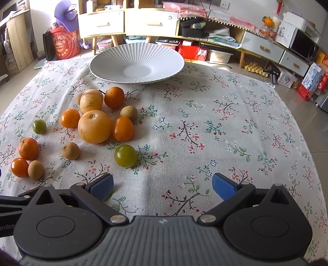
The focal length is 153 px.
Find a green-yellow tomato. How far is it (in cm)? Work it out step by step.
Position in the image: (125, 155)
Endpoints: (114, 156), (138, 156)
Size in pixels = 138 - 114 = 24 px
Real size: about 3.0 cm
Distance from the camera = focal length * real size / size in pixels = 153 * 3.0 / 24 = 19.1 cm
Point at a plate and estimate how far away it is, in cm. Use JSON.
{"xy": [137, 63], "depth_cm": 34.6}
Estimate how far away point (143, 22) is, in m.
0.86
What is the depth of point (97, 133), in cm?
18.8
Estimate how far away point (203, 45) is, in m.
1.00
